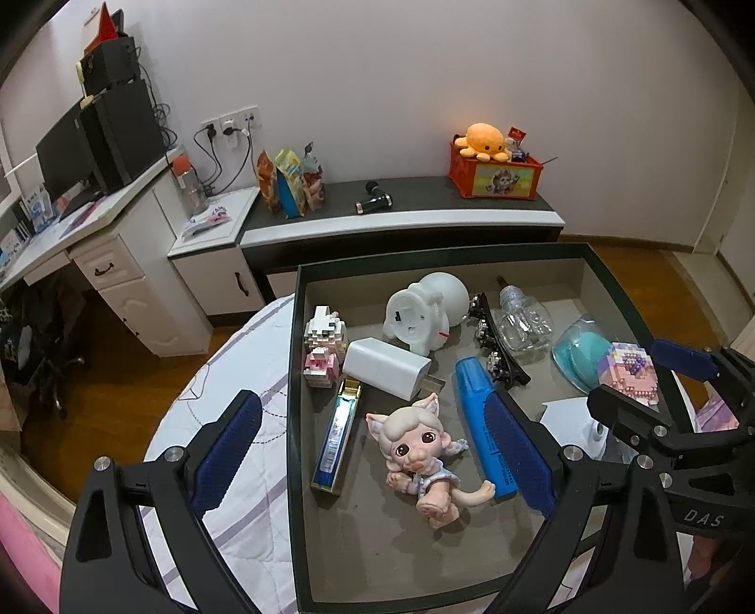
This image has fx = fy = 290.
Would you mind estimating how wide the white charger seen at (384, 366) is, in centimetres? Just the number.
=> 2.9
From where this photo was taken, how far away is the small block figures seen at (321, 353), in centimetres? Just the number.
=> 18.3
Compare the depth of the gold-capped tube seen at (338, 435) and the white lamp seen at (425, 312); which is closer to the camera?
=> gold-capped tube
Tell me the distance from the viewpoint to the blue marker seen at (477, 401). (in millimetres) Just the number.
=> 180
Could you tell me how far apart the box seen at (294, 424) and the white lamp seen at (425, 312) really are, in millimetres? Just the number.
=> 112
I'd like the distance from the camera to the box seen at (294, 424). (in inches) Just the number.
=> 5.9
